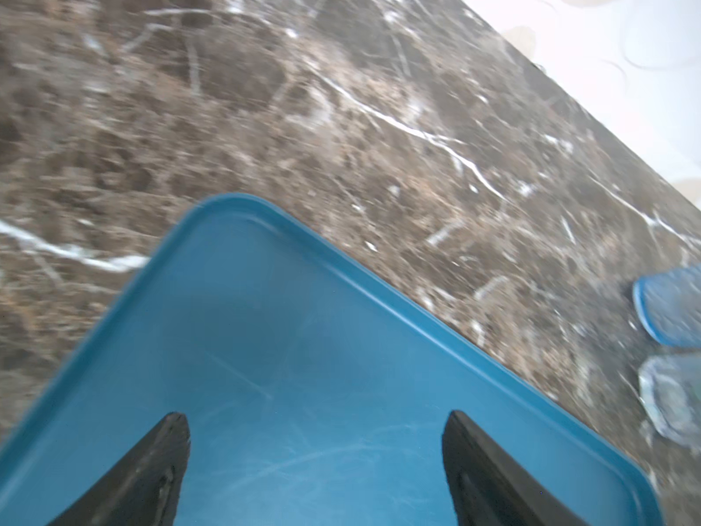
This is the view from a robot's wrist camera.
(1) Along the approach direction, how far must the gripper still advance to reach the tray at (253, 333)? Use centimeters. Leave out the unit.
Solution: 6.4
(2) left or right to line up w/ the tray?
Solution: left
